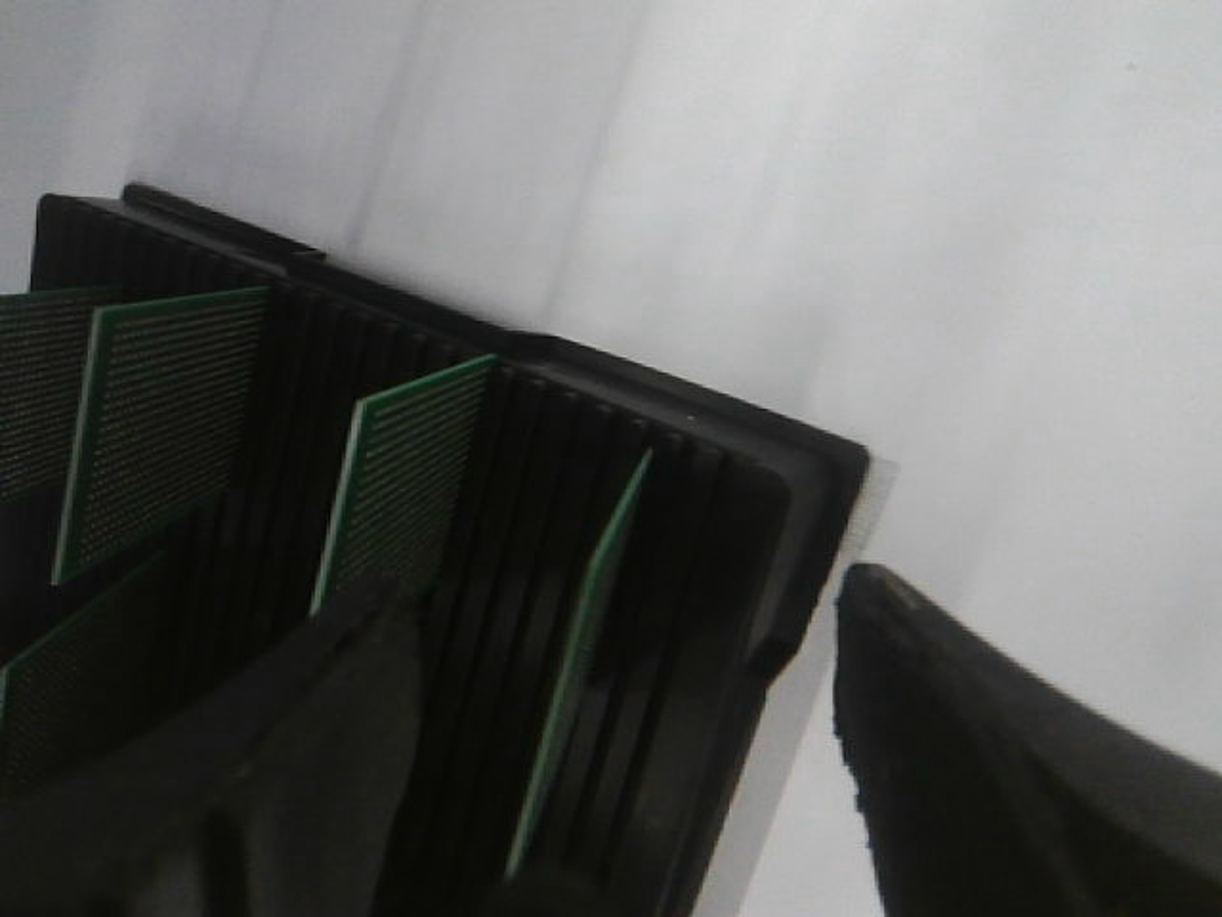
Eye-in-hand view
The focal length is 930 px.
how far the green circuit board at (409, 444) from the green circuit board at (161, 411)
75 mm
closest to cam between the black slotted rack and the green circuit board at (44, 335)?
the black slotted rack
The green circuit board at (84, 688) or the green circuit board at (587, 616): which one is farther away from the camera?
the green circuit board at (84, 688)
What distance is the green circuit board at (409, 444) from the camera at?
188 mm
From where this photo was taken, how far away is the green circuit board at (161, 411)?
223 mm
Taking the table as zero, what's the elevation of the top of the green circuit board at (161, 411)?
99 mm
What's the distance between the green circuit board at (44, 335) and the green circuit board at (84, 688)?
96 mm
